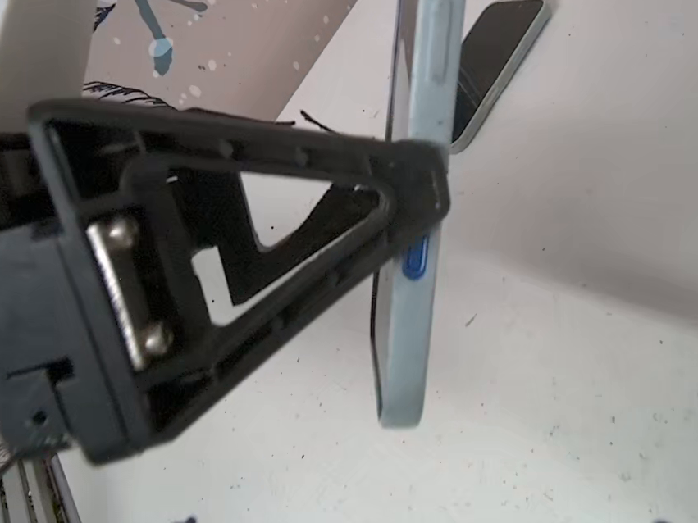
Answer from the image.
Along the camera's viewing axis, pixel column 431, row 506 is 30 cm out.
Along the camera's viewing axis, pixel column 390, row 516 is 31 cm out.
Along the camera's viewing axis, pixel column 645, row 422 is 24 cm out.
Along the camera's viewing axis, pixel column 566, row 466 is 26 cm out.
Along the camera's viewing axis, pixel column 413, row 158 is 12 cm out.
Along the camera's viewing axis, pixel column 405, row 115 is 13 cm out.
